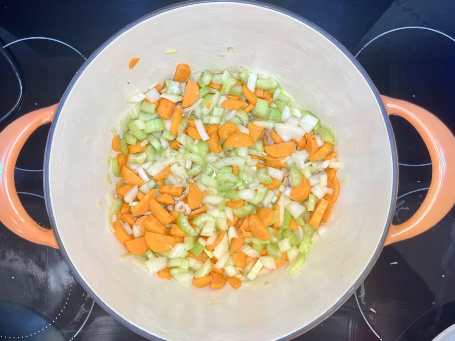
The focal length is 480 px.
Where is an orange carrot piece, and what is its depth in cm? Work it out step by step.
Pixel: (158, 242)
Opposite edges: (144, 237), (174, 244)
Span in pixels = sqrt((174 - 144)^2 + (244 - 237)^2) = 31 px
Real span ≈ 2.7 cm
Depth = focal length * real span / span in pixels = 480 * 2.7 / 31 = 41.8 cm
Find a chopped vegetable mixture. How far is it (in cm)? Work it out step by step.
Pixel: (221, 178)
Opposite edges: (109, 180), (341, 165)
Span in pixels = sqrt((341 - 109)^2 + (180 - 165)^2) = 232 px
Real span ≈ 20.6 cm
Depth = focal length * real span / span in pixels = 480 * 20.6 / 232 = 42.6 cm
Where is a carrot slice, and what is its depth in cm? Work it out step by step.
Pixel: (239, 140)
Opposite edges: (224, 141), (252, 140)
Span in pixels = sqrt((252 - 224)^2 + (141 - 140)^2) = 28 px
Real span ≈ 2.5 cm
Depth = focal length * real span / span in pixels = 480 * 2.5 / 28 = 42.9 cm
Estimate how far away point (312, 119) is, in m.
0.423
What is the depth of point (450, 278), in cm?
43.5
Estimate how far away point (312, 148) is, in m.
0.419
